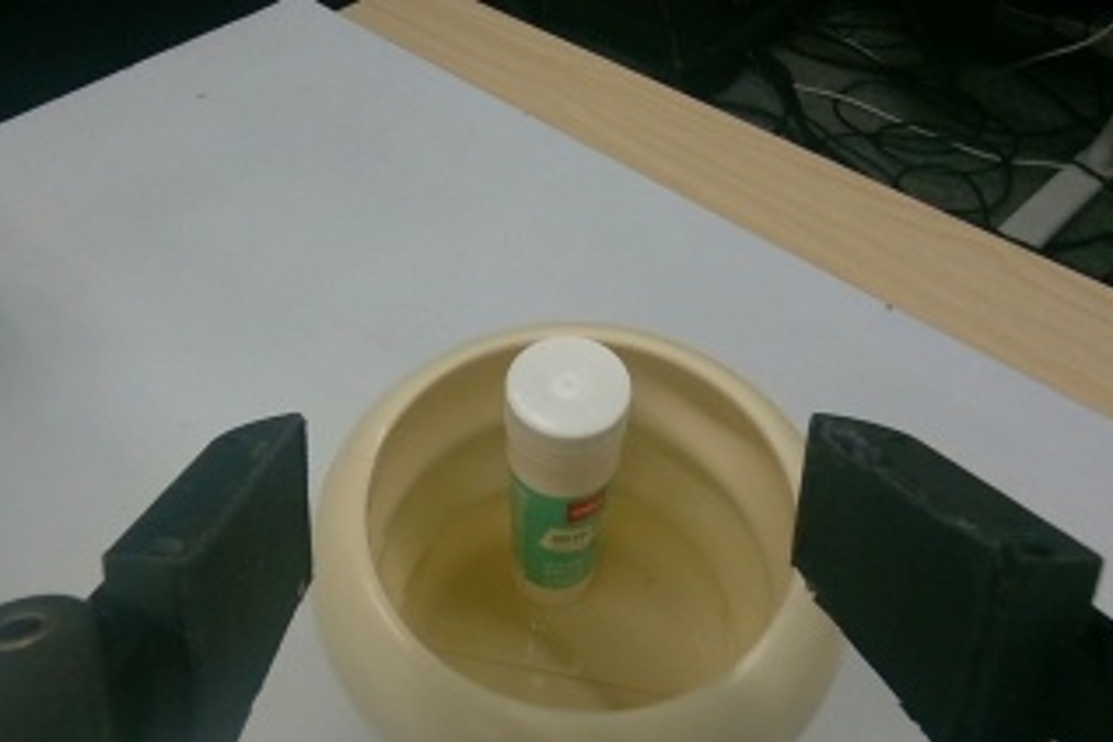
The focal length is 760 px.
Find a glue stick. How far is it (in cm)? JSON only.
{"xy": [565, 376], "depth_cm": 15.3}
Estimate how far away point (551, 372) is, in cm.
15.4
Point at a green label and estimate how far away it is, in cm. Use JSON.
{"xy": [554, 523], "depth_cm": 17.5}
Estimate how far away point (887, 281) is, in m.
0.330
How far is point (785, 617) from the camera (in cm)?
12.1
